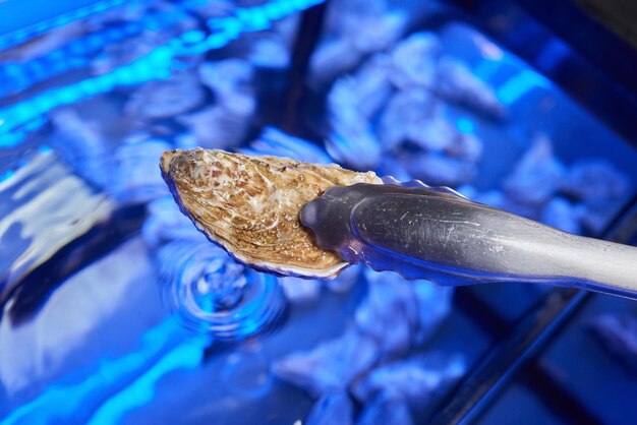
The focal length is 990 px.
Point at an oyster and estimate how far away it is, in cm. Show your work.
Position in the image: (256, 205)
Endpoints: (161, 167), (346, 264)
Size in pixels = √((346 − 161)² + (264 − 167)²) = 209 px
True size ≈ 8.0 cm
Depth = focal length × true size ÷ size in pixels = 990 × 8.0 ÷ 209 = 37.9 cm
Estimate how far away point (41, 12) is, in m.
0.46
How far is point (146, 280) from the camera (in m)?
0.45
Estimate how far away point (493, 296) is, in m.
0.48
